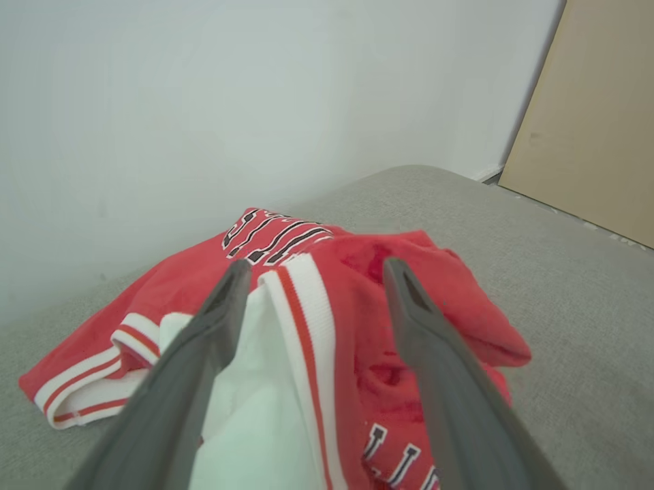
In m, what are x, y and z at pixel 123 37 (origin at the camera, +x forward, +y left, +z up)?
(0.331, 0.210, 0.215)

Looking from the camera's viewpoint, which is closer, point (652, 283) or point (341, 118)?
point (652, 283)

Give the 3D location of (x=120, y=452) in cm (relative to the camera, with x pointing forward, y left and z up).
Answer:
(5.2, 3.5, -3.5)

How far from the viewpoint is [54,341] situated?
0.686 feet

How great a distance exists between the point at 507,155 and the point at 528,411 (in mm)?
1230

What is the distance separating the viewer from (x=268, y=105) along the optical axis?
48.4 cm

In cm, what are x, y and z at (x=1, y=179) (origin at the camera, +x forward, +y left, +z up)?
(30.8, 32.9, 6.7)

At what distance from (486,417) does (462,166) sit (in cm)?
106.3

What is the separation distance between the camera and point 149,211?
43.3cm

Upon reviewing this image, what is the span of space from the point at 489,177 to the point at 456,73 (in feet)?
1.821

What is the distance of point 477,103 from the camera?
0.895 metres

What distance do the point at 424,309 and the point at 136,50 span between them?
411 millimetres

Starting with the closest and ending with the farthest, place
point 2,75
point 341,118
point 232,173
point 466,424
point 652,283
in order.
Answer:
1. point 466,424
2. point 2,75
3. point 652,283
4. point 232,173
5. point 341,118

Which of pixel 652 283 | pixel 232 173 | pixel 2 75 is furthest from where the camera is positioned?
pixel 232 173

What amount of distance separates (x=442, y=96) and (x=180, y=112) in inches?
23.69

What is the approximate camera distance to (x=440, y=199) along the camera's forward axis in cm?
44.5

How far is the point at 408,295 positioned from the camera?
91mm

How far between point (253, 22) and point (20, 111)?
0.279m

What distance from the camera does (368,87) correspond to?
606mm

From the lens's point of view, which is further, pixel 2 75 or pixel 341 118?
pixel 341 118

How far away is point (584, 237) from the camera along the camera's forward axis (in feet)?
1.348

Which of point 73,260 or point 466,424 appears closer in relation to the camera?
point 466,424

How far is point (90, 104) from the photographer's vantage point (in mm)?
336
